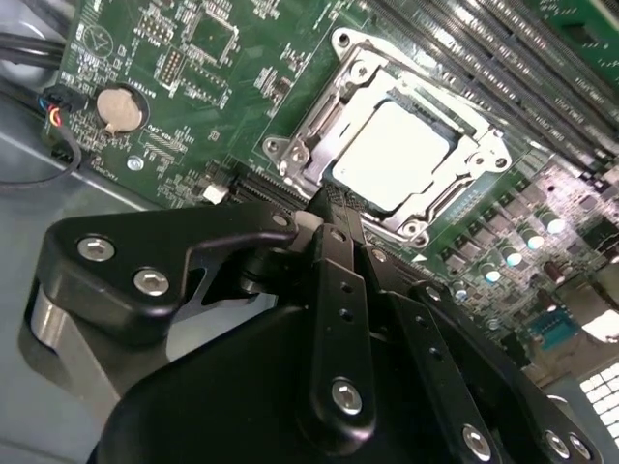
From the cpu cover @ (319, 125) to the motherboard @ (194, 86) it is 5.8 cm.
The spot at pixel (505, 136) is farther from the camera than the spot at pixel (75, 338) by 10.9 cm.
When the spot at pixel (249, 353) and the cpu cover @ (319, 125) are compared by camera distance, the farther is the cpu cover @ (319, 125).
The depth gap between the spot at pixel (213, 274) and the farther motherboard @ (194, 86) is 7.3 cm.
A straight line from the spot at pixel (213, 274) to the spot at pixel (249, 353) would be 3.0 cm long.
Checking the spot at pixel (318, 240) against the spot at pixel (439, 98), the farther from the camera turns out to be the spot at pixel (439, 98).
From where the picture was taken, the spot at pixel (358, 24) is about 15.3 cm away.
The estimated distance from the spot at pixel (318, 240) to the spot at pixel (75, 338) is 6.7 cm.
